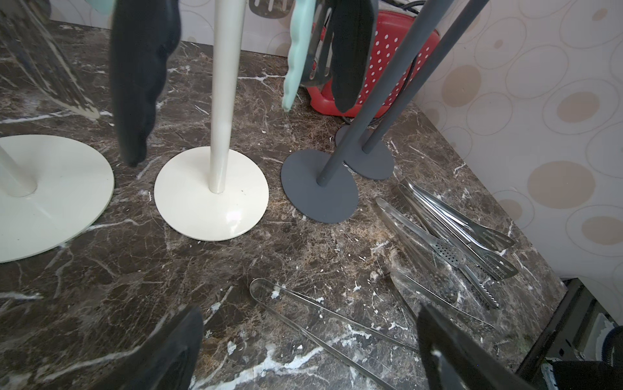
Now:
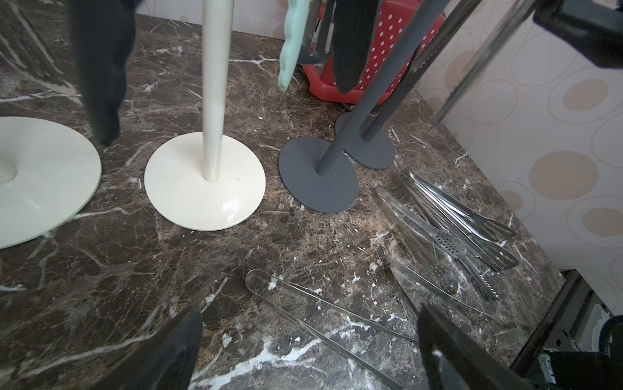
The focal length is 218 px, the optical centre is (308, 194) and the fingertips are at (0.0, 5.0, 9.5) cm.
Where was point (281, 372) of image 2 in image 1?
[284, 380]
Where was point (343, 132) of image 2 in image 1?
[343, 144]
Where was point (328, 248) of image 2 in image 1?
[329, 257]
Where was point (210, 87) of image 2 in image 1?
[219, 107]
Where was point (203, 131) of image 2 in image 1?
[211, 147]
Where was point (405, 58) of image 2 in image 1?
[400, 73]
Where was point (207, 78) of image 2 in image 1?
[216, 99]
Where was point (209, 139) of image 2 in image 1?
[216, 154]
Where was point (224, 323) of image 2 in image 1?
[229, 331]
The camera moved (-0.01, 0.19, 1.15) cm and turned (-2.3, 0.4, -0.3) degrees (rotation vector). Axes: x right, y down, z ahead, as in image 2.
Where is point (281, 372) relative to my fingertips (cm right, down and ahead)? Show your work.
Match in image 1: (284, 380)
Lens distortion: small
With the camera's turn undone = (284, 380) rotated by (2.3, -0.4, 0.3) degrees = (282, 365)
Parallax in y = 365 - 372 = -7 px, too small to triangulate
Depth ≈ 21.0 cm
Right of the camera ≈ -2.6 cm
Down from the camera ≈ 16.1 cm
Offset = (right, down, depth) - fingertips = (-2.6, 16.1, 21.0) - (0.0, 5.0, 9.5) = (-2.6, 11.1, 11.5) cm
Would the fingertips close on that exact spot? no
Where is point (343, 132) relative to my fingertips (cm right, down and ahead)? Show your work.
Match in image 1: (343, 144)
Lens distortion: small
With the camera's turn undone = (343, 144) rotated by (2.3, -0.4, 0.3) degrees = (342, 135)
Parallax in y = 135 - 132 = 3 px, too small to triangulate
Depth ≈ 28.7 cm
Right of the camera ≈ 4.5 cm
Down from the camera ≈ -7.7 cm
Offset = (right, down, depth) - fingertips = (4.5, -7.7, 28.7) - (0.0, 5.0, 9.5) = (4.5, -12.7, 19.2) cm
Would the fingertips close on that exact spot? no
